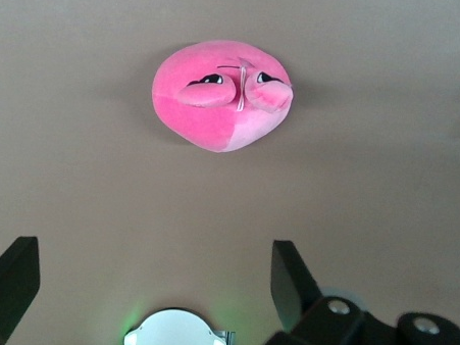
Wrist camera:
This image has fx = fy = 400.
Lining up with the pink toy — what's the left/right and up/down move for the gripper (cm)? Count right and down as positive. Answer: +5, -7
How far forward along the gripper's axis does the pink toy sit relative to the gripper's fingertips (cm)? Answer: 25
